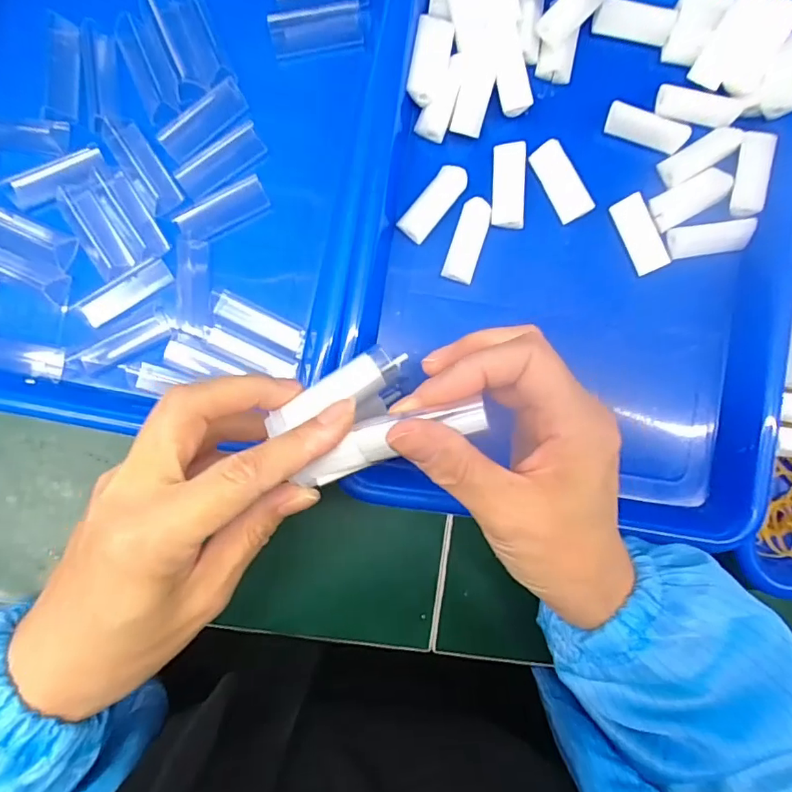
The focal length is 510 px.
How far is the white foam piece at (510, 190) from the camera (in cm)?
30.0
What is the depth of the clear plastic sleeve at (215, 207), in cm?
29.6
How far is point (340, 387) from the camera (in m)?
0.223
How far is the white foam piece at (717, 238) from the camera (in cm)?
30.4
